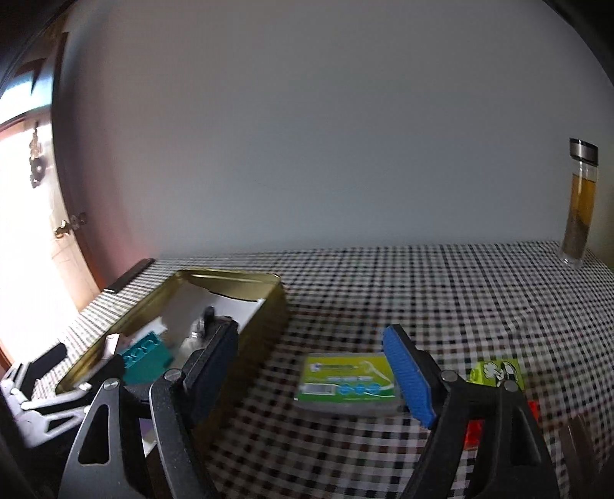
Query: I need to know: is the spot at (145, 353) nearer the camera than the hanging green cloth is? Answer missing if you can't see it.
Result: missing
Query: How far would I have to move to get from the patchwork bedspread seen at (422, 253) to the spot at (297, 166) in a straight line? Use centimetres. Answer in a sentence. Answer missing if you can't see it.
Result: missing
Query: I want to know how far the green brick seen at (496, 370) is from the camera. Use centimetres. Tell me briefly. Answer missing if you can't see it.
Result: Looks like 12.1 centimetres.
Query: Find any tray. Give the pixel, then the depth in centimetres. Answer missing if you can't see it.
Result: (275, 308), 24.0 centimetres
